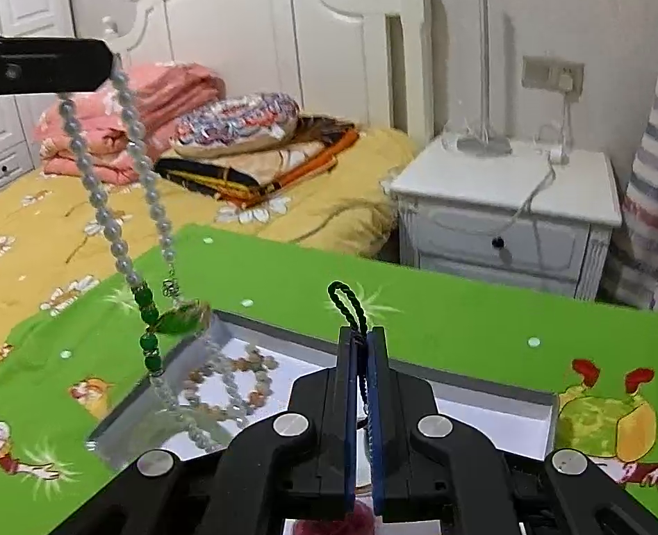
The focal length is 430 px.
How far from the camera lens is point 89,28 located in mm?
1783

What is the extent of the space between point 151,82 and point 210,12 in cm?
36.4

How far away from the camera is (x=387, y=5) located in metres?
1.044

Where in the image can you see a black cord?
[345, 299]

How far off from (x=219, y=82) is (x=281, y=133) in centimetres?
62.5

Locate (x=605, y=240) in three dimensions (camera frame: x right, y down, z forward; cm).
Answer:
(58.3, -5.0, 77.2)

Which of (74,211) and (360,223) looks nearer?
(360,223)

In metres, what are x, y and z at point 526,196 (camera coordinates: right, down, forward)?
(0.421, -0.149, 0.841)

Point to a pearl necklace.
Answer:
[105, 215]

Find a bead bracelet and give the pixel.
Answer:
(234,376)

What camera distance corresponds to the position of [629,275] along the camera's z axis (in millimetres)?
817

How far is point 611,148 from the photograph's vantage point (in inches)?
38.68

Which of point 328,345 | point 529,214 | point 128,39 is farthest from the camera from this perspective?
point 128,39

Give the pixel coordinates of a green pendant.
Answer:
[180, 316]

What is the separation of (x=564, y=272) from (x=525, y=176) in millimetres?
246

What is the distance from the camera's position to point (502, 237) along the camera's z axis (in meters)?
0.885

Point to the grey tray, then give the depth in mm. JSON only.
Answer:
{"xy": [281, 347], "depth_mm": 355}

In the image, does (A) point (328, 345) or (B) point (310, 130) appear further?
(B) point (310, 130)

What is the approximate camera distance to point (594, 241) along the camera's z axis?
0.786m

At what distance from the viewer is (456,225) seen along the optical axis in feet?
3.039

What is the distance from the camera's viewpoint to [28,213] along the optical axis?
1177 mm

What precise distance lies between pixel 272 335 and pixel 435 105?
106.6 centimetres
